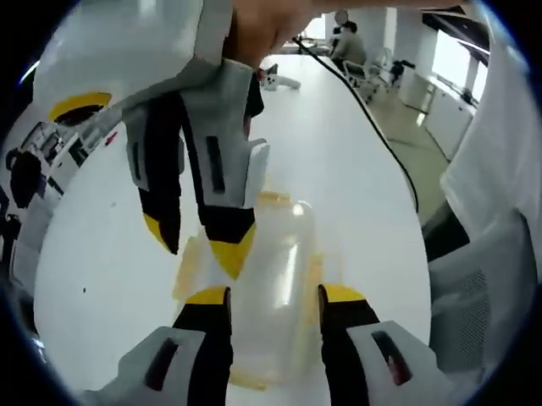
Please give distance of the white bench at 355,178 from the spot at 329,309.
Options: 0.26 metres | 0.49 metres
0.26 metres
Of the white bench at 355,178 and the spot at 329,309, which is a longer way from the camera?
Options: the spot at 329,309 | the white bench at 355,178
the white bench at 355,178
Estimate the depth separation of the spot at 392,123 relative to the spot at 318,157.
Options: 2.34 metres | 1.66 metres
1.66 metres
